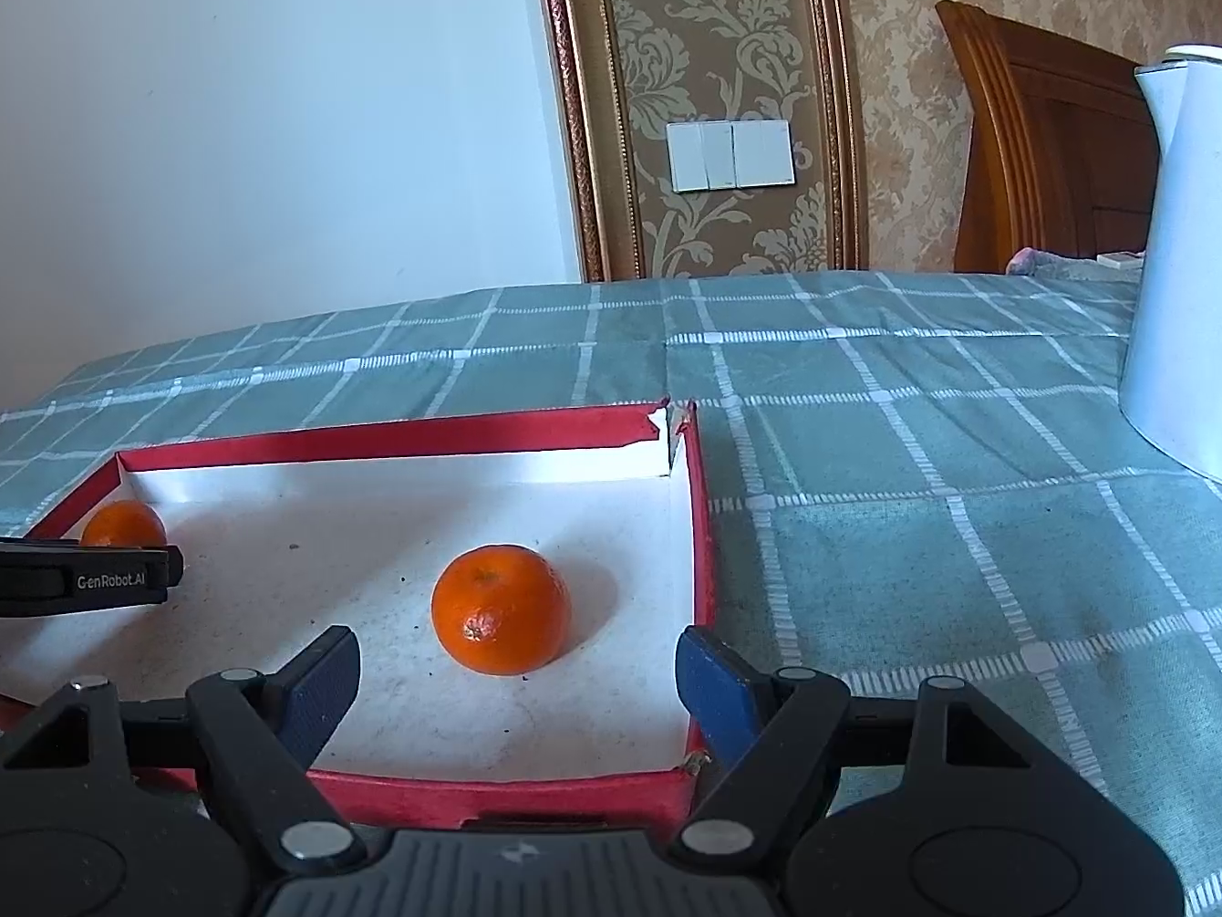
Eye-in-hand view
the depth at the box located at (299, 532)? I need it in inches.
12.2

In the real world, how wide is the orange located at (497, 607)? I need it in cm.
4.4

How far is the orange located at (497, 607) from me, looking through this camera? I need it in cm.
20.4

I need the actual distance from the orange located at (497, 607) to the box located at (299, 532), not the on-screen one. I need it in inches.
5.7

